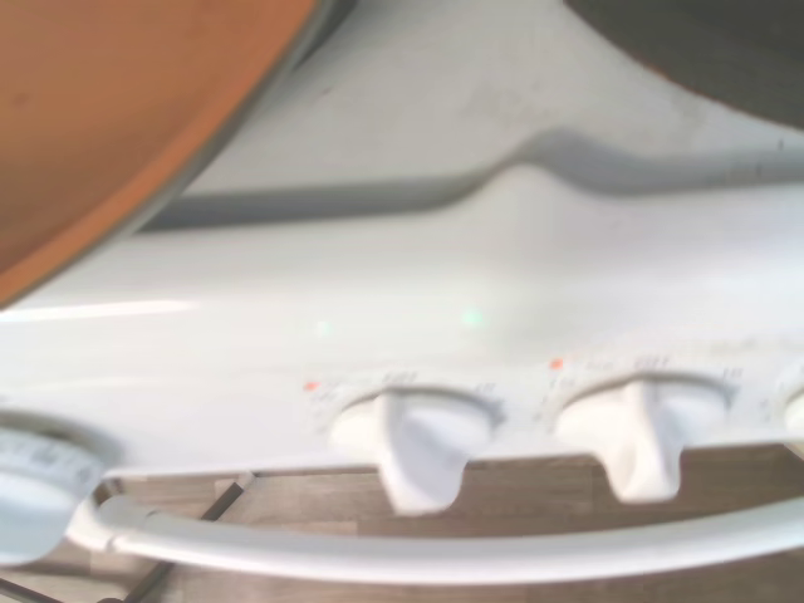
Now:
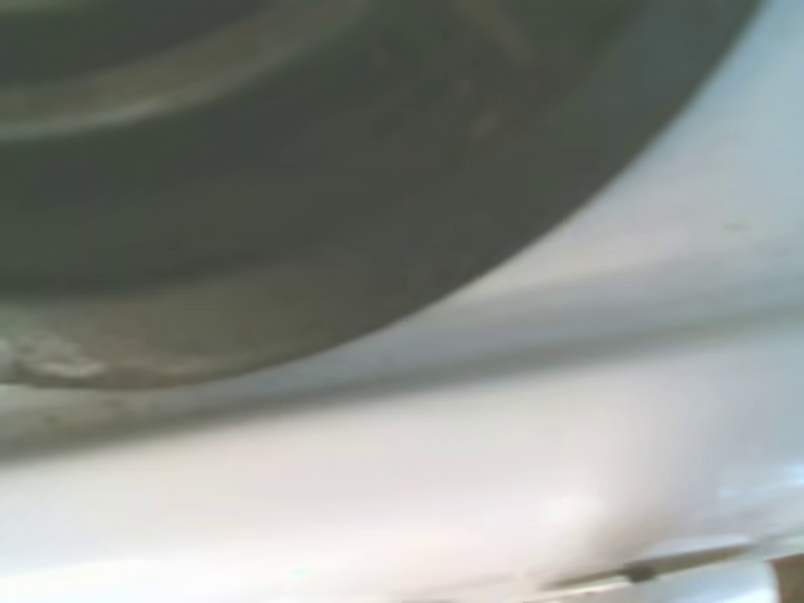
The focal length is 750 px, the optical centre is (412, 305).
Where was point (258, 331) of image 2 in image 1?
out of view
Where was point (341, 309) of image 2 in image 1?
out of view
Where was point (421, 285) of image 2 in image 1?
out of view
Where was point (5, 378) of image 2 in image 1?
out of view
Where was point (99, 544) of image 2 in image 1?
out of view
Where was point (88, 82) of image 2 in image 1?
out of view
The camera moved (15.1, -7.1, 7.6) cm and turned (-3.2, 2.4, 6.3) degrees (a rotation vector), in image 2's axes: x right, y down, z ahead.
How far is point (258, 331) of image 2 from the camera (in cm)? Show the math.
Match in image 1: out of view, so can't triangulate
Estimated depth: about 10.4 cm
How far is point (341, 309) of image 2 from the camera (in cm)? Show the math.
Match in image 1: out of view, so can't triangulate
Estimated depth: about 10.4 cm
